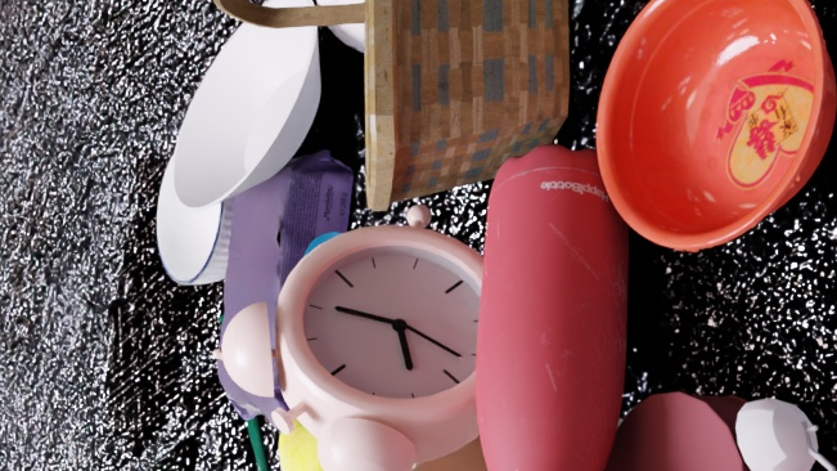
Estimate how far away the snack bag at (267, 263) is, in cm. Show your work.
Edges: (328, 152), (233, 407)
Physical span ≈ 20.2 cm
Span in pixels = √((328 − 233)² + (407 − 152)²) = 272 px
Focal length ≈ 1180 px
Distance from the camera = focal length × physical span ÷ span in pixels = 1180 × 20.2 ÷ 272 = 87.6 cm
